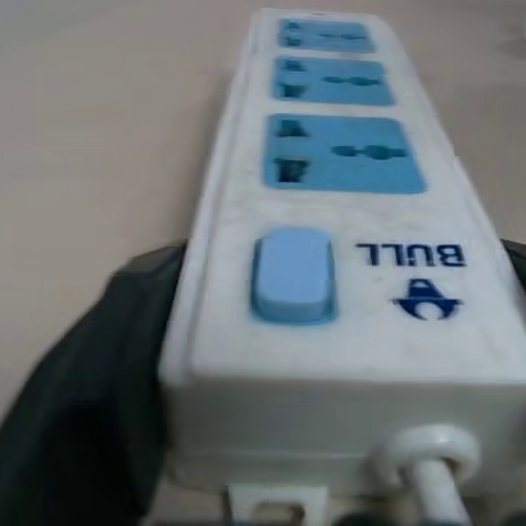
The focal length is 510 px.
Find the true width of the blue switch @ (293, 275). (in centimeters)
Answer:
~1.2 centimeters
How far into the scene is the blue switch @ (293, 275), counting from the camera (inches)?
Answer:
~3.1 inches
